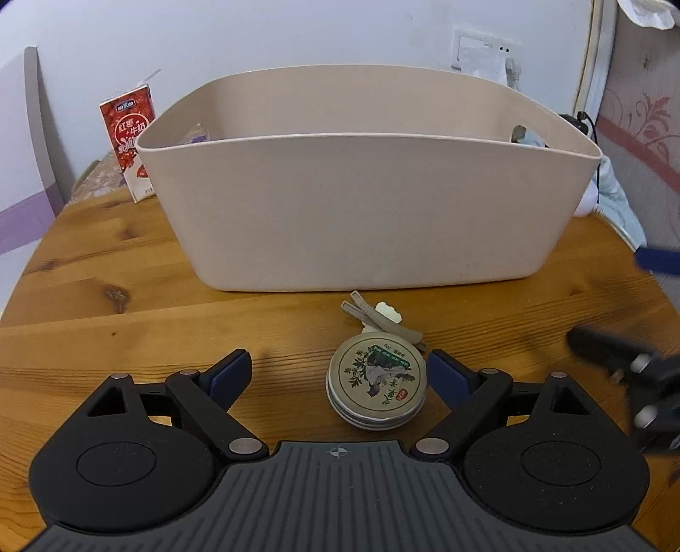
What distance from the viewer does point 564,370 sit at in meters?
0.181

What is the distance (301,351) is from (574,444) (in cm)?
16.8

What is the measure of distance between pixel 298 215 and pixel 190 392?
105mm

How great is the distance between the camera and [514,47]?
0.469m

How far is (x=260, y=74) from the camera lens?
0.855 feet

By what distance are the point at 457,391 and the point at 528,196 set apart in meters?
0.119

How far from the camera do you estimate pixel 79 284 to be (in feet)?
0.780

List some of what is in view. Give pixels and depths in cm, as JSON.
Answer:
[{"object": "clip", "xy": [383, 321], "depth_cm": 19.6}, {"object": "tabletop", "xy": [106, 272], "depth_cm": 24.8}, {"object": "bin", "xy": [366, 212], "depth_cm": 16.0}, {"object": "tin", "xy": [376, 379], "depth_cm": 15.8}]

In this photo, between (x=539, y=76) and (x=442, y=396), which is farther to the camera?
(x=539, y=76)

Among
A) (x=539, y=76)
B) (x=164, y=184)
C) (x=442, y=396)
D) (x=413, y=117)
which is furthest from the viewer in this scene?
(x=539, y=76)

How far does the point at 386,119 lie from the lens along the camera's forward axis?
30.6cm

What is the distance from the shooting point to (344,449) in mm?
63

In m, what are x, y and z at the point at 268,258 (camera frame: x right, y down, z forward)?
(-0.043, -0.014, 0.189)

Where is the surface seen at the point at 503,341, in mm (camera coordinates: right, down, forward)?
(116, 42, 202)

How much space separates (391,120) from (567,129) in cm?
18.4

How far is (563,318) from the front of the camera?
21.4 centimetres

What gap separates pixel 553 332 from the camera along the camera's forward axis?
20.5 cm

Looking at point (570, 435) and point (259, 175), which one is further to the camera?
point (259, 175)
